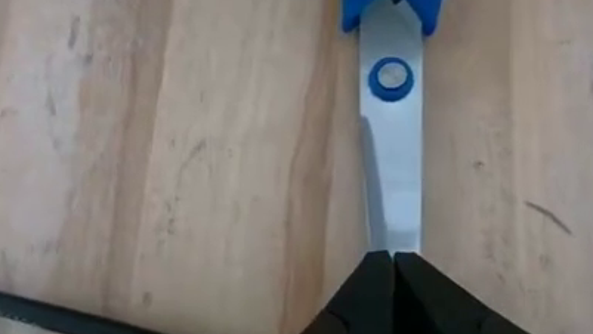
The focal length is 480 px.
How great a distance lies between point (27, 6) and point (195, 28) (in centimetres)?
5.0

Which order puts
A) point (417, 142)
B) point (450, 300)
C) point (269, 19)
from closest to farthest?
point (450, 300), point (417, 142), point (269, 19)

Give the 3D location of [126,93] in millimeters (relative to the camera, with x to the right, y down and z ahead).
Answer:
(-45, -19, 133)

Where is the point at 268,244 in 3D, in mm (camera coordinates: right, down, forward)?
(-7, 19, 118)

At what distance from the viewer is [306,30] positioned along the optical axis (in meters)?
0.131

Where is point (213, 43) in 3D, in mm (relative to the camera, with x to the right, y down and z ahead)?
(-22, -33, 133)

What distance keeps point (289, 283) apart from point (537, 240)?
0.061 metres

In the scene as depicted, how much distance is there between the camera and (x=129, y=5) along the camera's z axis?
140 mm

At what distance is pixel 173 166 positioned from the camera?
0.413ft

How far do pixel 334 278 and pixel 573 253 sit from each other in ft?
0.190

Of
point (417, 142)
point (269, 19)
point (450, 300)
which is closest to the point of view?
point (450, 300)

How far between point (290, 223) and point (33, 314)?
0.214 feet

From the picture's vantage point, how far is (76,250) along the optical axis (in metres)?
0.124

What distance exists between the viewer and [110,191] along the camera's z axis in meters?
0.127

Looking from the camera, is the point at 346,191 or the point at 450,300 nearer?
the point at 450,300

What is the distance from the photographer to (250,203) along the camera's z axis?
12.1 cm

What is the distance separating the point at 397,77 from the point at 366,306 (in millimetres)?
64

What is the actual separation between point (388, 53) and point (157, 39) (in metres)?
0.064

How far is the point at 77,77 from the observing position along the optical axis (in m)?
0.136

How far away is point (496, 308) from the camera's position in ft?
0.349

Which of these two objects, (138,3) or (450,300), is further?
(138,3)

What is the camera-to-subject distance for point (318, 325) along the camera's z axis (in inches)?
2.67

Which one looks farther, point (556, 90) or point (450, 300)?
point (556, 90)
